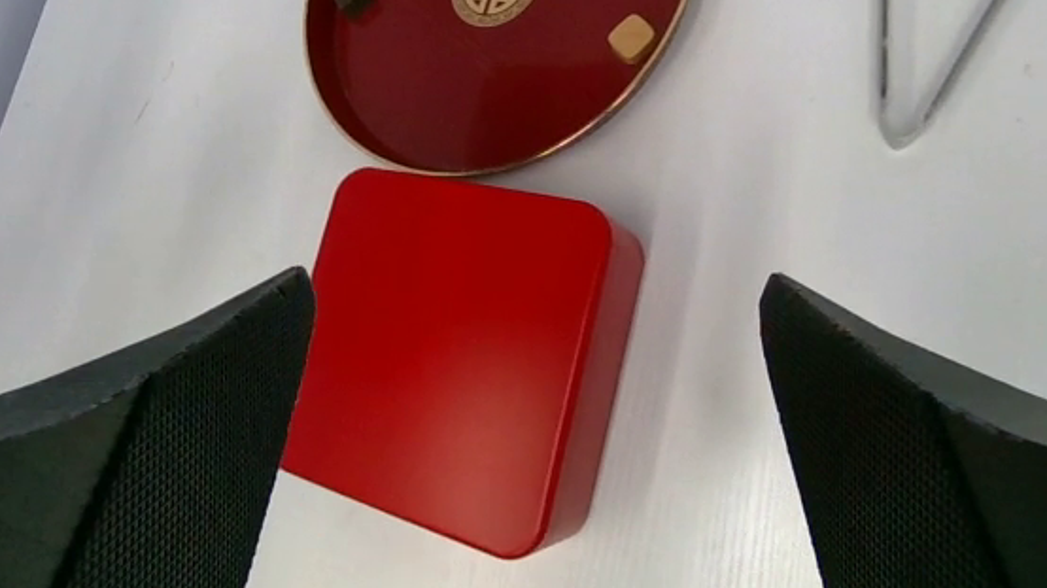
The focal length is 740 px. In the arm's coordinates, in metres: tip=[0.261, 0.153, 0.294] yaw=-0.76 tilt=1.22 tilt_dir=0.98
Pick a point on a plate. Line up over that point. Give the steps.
Plate: at (454, 78)
Where the gripper would land: (754, 379)
Error right in the picture ≈ -0.187 m
Error up in the picture ≈ 0.208 m
Picture right, in the arm's axes = (cos(yaw), sin(yaw)) = (cos(-0.76), sin(-0.76)) = (0.725, -0.689)
Picture up, in the arm's axes = (-sin(yaw), cos(yaw)) = (0.689, 0.725)
Move = error right * picture right + error up * picture up = -0.187 * (0.725, -0.689) + 0.208 * (0.689, 0.725) = (0.008, 0.280) m
New position = tip + move = (0.261, 0.153) + (0.008, 0.280) = (0.269, 0.433) m
Distance to move = sqrt(0.008^2 + 0.280^2) = 0.280 m
Already lined up (within 0.02 m)? 0.280 >= 0.02, so no
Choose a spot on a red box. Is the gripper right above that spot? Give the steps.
Red box: at (475, 303)
Where the gripper would land: (754, 379)
Error right in the picture ≈ -0.133 m
Error up in the picture ≈ 0.039 m
Picture right, in the arm's axes = (cos(yaw), sin(yaw)) = (cos(-0.76), sin(-0.76)) = (0.725, -0.689)
Picture up, in the arm's axes = (-sin(yaw), cos(yaw)) = (0.689, 0.725)
Move = error right * picture right + error up * picture up = -0.133 * (0.725, -0.689) + 0.039 * (0.689, 0.725) = (-0.070, 0.120) m
New position = tip + move = (0.261, 0.153) + (-0.070, 0.120) = (0.191, 0.273) m
Distance to move = sqrt((-0.070)^2 + 0.120^2) = 0.139 m
Lined up (within 0.02 m)? 0.139 >= 0.02, so no
